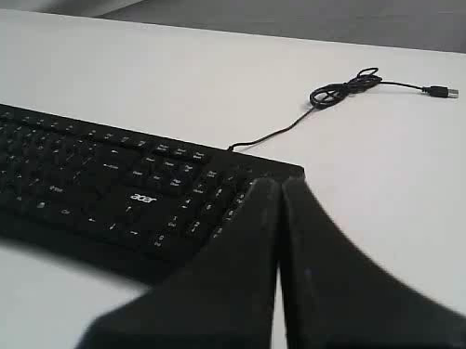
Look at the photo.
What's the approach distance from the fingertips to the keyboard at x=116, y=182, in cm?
About 24.5 centimeters along the axis.

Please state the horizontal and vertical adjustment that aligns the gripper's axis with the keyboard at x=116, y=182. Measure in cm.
Go 13.2 centimeters to the left and 12.2 centimeters down.

